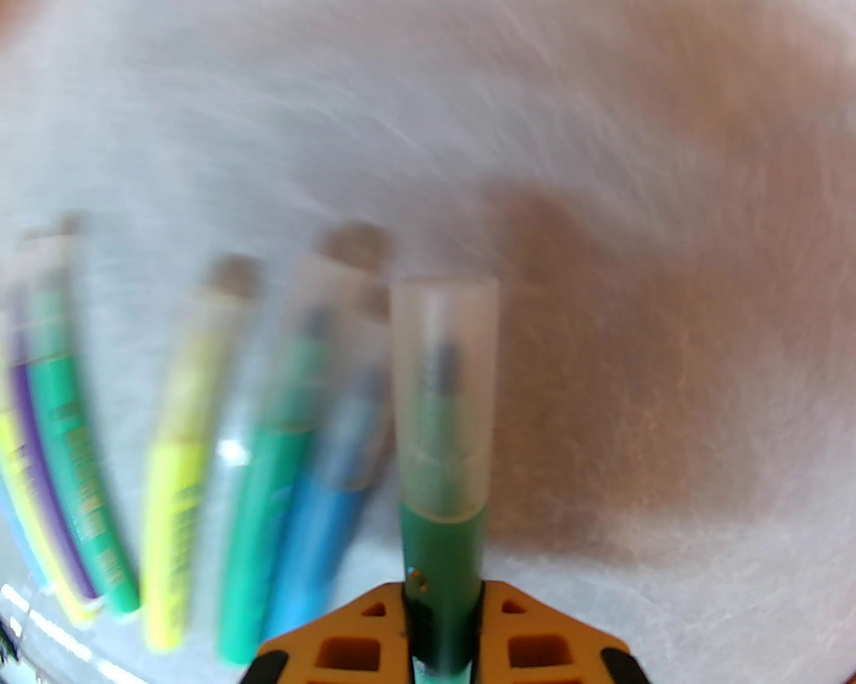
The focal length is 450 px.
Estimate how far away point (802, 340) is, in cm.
9.1
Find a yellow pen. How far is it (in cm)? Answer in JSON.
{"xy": [218, 310], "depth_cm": 9.5}
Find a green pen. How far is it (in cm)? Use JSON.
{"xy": [444, 321], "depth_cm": 5.6}
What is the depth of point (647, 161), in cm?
8.4
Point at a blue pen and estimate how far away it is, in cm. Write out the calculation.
Pixel: (334, 485)
Opposite edges: (303, 474), (368, 491)
Size in pixels = √((368 − 303)² + (491 − 474)²) = 67 px
True size ≈ 1.6 cm
Depth = focal length × true size / size in pixels = 450 × 1.6 / 67 = 10.7 cm
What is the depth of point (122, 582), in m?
0.109
